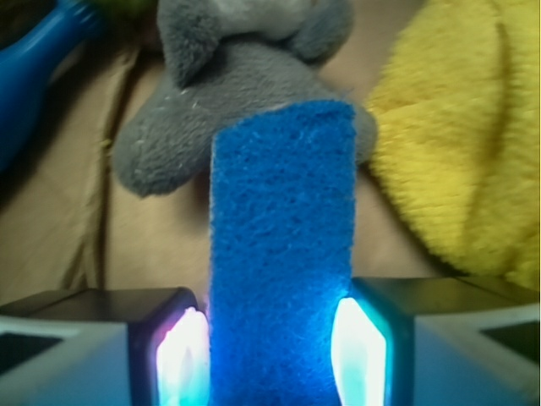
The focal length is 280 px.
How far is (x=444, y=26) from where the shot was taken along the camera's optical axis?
0.209 ft

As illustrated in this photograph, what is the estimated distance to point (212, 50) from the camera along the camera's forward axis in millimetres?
53

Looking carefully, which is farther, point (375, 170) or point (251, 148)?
point (375, 170)

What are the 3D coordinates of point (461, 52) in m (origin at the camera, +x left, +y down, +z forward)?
(-0.049, -0.037, 0.061)

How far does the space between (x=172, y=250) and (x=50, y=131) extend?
5.9 cm

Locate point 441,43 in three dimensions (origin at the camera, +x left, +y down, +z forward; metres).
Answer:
(-0.045, -0.040, 0.064)

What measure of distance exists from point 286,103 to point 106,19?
0.063 m

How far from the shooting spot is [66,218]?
0.269 ft

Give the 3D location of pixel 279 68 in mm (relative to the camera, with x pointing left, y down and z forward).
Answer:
(-5, -31, 61)

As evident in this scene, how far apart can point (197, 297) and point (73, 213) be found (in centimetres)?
4.6

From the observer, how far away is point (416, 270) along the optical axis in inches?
3.05

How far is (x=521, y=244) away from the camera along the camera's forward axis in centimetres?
5.3

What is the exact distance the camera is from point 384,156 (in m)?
0.072

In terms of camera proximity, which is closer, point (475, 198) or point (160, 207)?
point (475, 198)

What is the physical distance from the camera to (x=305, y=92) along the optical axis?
0.205ft

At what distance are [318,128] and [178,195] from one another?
48 mm

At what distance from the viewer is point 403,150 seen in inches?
2.71

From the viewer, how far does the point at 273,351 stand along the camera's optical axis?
0.052 metres

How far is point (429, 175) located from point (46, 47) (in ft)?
0.362

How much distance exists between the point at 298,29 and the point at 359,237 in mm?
56

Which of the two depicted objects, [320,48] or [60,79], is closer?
[320,48]
